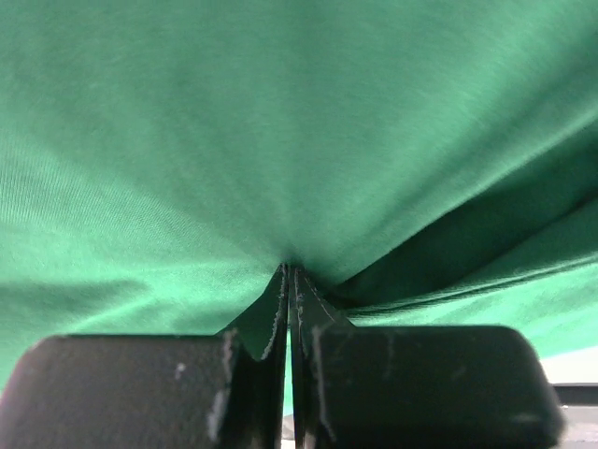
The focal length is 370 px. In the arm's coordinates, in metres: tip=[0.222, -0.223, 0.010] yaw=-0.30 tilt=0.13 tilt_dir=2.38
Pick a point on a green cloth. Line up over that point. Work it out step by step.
Green cloth: pixel (193, 145)
Going straight down, the gripper lands at: (291, 271)
Gap right in the picture ≈ -0.026 m
Gap up in the picture ≈ 0.062 m
Picture right, in the arm's axes = (cos(yaw), sin(yaw)) = (cos(-0.30), sin(-0.30)) = (0.955, -0.296)
Picture up, in the arm's axes = (-sin(yaw), cos(yaw)) = (0.296, 0.955)
Move = gap right · picture right + gap up · picture up = -0.026 · (0.955, -0.296) + 0.062 · (0.296, 0.955) = (-0.006, 0.067) m
Target = tip + move = (0.222, -0.223) + (-0.006, 0.067) = (0.216, -0.156) m
Length of the move = √((-0.006)² + 0.067²) = 0.067 m
Lined up before the move (within 0.02 m)? 0.067 ≥ 0.02, so no
